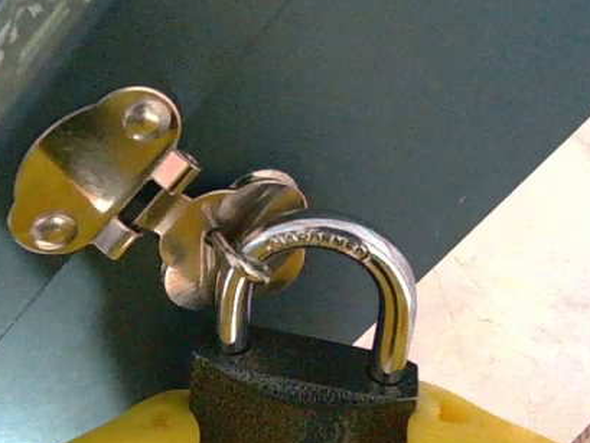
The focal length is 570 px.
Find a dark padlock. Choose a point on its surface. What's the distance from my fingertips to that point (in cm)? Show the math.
Where the fingertips would meet: pixel (300, 424), depth ≈ 9.3 cm
Dark padlock: pixel (302, 423), depth ≈ 7.5 cm
Ahead = object depth - fingertip depth = 7.5 - 9.3 = -1.8 cm
Right of the fingertips ≈ 0.0 cm
Down from the fingertips ≈ -0.7 cm
Distance = sqrt(ahead^2 + right^2 + down^2) = sqrt((-1.8)^2 + 0.0^2 + (-0.7)^2) = 1.9 cm
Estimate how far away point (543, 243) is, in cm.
40.2
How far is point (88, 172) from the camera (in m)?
0.07
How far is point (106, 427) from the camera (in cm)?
7.6
